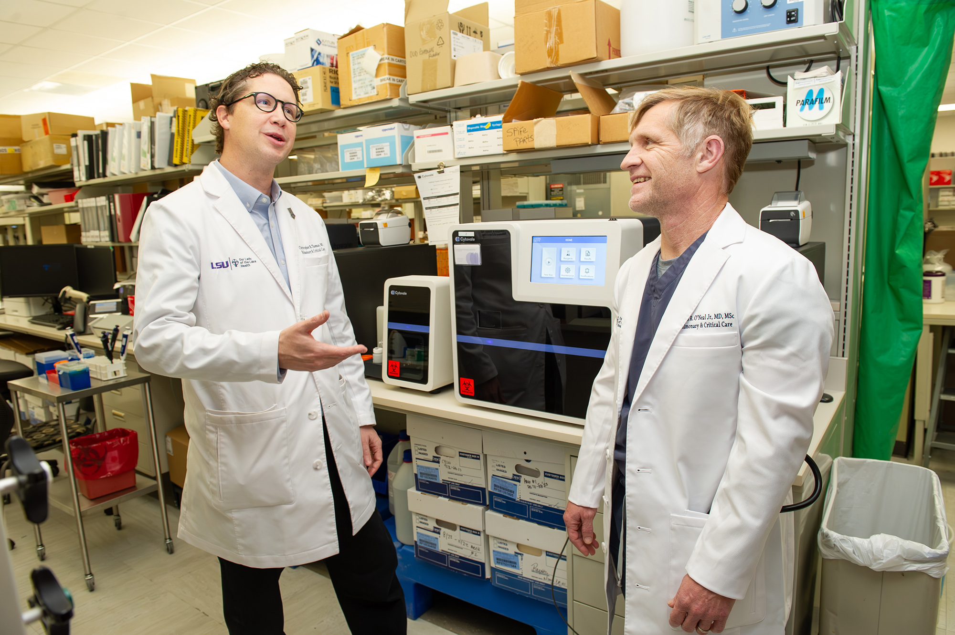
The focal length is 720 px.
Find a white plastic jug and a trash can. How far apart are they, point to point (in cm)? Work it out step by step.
White plastic jug: pixel (402, 501), depth: about 225.1 cm
Trash can: pixel (105, 462), depth: about 260.7 cm
Gap in the image plane: about 110.8 cm
Depth gap = 260.7 - 225.1 = 35.6 cm
Distance = sqrt(gap in the image plane^2 + depth gap^2) = sqrt(110.8^2 + 35.6^2) = 116.4 cm
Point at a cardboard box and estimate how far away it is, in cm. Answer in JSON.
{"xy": [526, 478], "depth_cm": 192.4}
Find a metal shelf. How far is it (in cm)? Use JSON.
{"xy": [661, 64], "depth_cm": 203.9}
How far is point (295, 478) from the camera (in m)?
1.574
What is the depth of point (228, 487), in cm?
155.5
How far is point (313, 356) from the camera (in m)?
1.411
